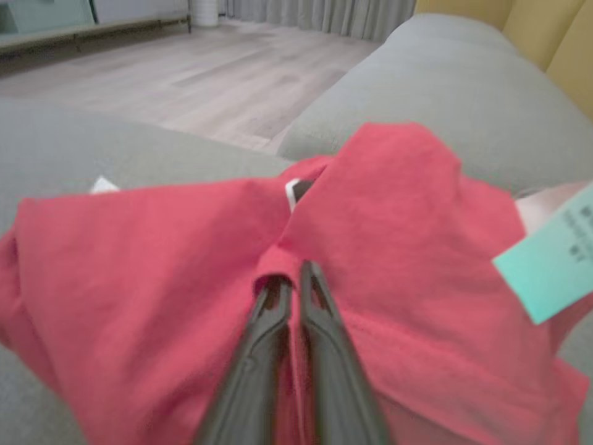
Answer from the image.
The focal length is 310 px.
**Question:** How do the spot at (63,427) and the spot at (463,61) compare, which is closer to the camera?
**Answer:** the spot at (63,427)

**Question:** Okay, the spot at (556,43) versus the spot at (375,180): which one's closer to the camera?
**Answer:** the spot at (375,180)

**Question:** In terms of depth, which comes first from the camera: the spot at (195,78) or the spot at (18,414)?
**Answer:** the spot at (18,414)

**Question:** How far away from the viewer does the spot at (533,139) sit?
**Answer:** about 45.2 cm

